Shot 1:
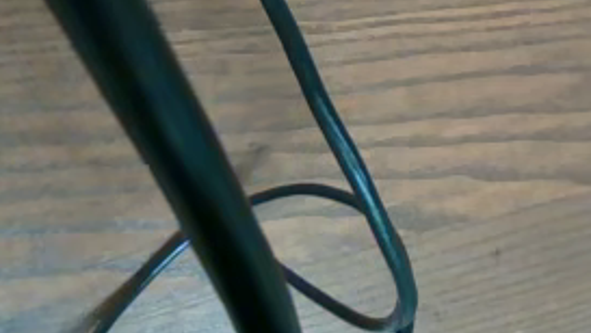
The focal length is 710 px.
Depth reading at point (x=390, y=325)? 29.3 centimetres
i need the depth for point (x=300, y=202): 28.6 centimetres
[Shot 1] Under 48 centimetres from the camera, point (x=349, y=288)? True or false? true
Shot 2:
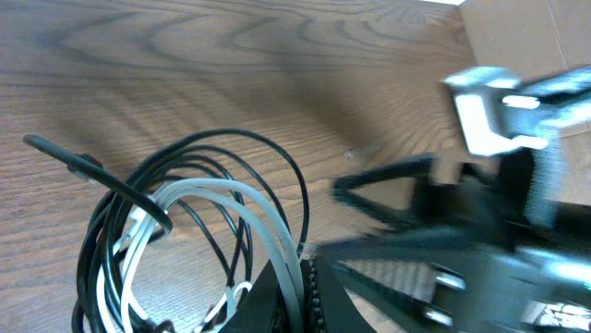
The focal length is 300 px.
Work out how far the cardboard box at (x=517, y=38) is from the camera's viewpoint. 71.7 centimetres
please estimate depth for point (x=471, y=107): 14.0 centimetres
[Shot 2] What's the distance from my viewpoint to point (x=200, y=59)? 39.8 centimetres
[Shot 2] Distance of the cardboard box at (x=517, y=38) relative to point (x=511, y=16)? 5.4 centimetres
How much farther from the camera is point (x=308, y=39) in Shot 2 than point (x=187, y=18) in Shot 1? 22.6 centimetres
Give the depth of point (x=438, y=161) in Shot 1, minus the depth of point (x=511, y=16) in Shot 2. -41.6 centimetres
